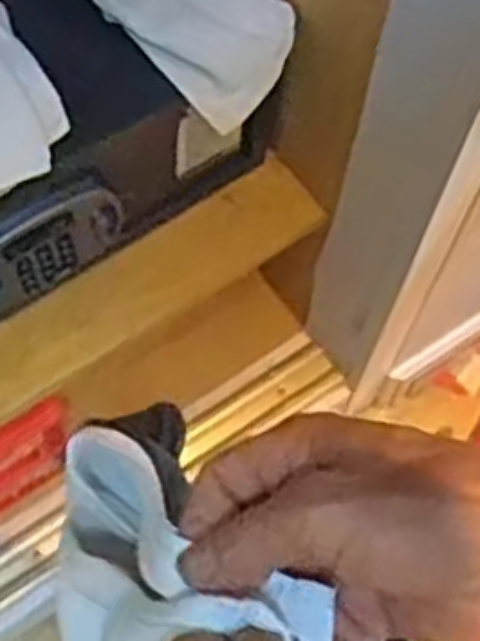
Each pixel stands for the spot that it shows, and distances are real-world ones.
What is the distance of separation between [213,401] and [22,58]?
567 millimetres

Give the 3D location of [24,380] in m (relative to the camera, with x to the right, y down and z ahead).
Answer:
(-0.196, 0.054, 0.959)

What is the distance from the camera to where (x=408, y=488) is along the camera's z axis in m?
0.32

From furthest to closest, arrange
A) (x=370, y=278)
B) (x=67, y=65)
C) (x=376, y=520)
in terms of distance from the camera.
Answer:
(x=370, y=278), (x=67, y=65), (x=376, y=520)

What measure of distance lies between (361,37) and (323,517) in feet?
2.14

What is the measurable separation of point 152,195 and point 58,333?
15.5 centimetres

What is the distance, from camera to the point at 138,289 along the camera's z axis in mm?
1005

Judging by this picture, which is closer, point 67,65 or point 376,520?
point 376,520

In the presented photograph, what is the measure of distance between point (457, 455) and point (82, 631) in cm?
35.6

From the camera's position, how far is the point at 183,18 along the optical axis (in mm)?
823

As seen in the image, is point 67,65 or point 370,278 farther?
point 370,278

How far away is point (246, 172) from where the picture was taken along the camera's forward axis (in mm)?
1003

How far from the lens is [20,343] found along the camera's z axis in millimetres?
960

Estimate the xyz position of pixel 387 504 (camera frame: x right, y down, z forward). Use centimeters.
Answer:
(4.2, 5.3, 32.2)

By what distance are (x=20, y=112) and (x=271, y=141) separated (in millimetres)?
323

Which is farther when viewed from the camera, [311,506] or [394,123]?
[394,123]

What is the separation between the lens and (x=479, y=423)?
4.378 ft

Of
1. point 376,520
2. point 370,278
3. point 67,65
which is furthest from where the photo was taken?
point 370,278

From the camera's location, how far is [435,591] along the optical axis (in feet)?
1.07

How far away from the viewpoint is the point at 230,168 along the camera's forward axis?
99.7 cm

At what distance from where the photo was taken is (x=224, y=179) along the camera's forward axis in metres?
1.00

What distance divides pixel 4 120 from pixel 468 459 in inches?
19.09

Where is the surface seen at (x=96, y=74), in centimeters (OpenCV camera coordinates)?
(-12.5, -21.4, 89.8)
